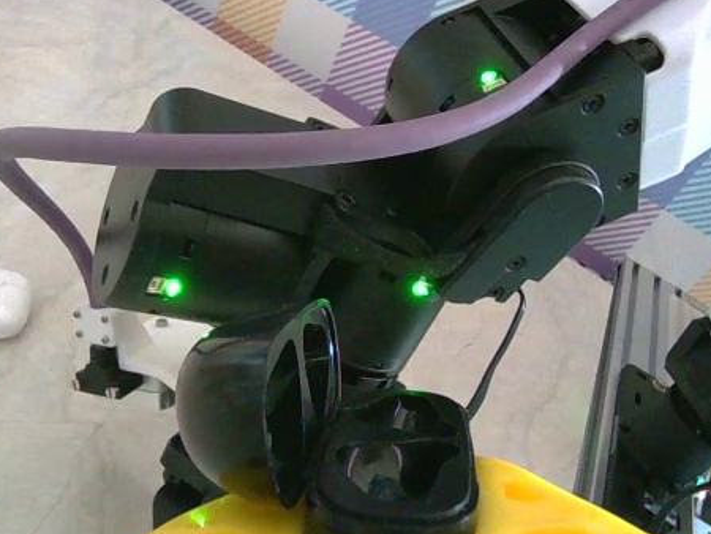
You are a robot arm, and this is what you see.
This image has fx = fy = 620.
Q1. please estimate depth for the spot at pixel (575, 127)
A1. 169 mm.

Q2. Which is closest to the camera between the black case @ (394, 477) and the spot at pixel (247, 49)?
A2. The black case @ (394, 477).

Q3. What's the camera depth reading for the spot at pixel (190, 5)?
A3. 844 mm.

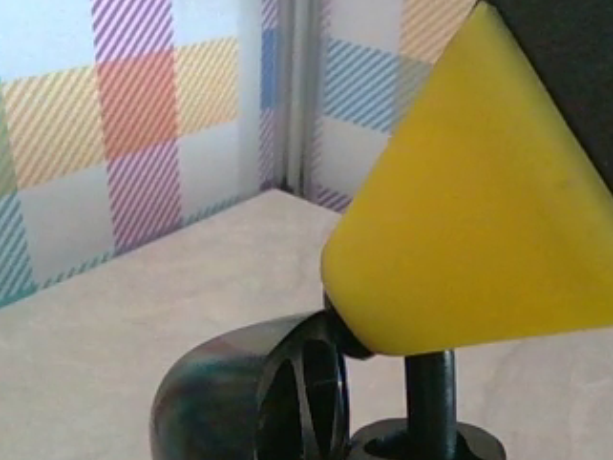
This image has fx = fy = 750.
Q4. please estimate depth for the spot at pixel (25, 298)
A4. 639 mm.

Q5. Which is closest to the camera between the black earbud @ (432, 392) and the lid @ (209, 438)?
A5. The lid.

Q6. What's the camera depth reading for the spot at pixel (606, 447)?
A6. 496 mm.

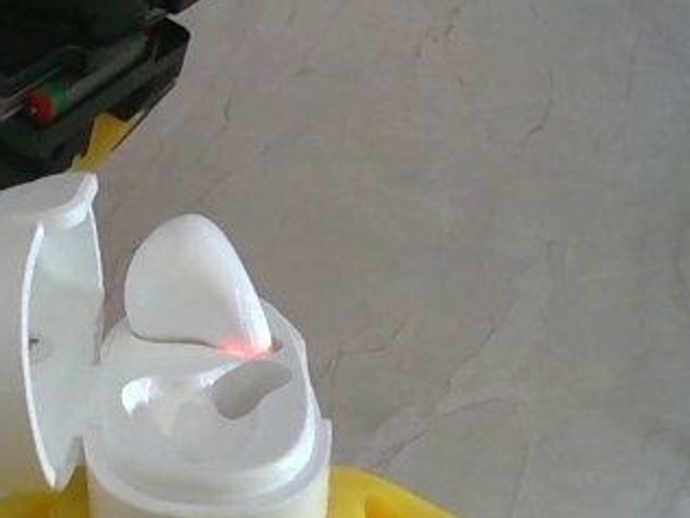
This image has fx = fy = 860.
Q7. please estimate depth for the spot at pixel (33, 27)
A7. 188 mm.

Q8. Which is closest to the camera between the docked white earbud @ (180, 287) and the spot at pixel (649, 280)?
A8. The docked white earbud @ (180, 287).

Q9. What's the camera depth reading for the spot at pixel (546, 86)?
A9. 440 mm.

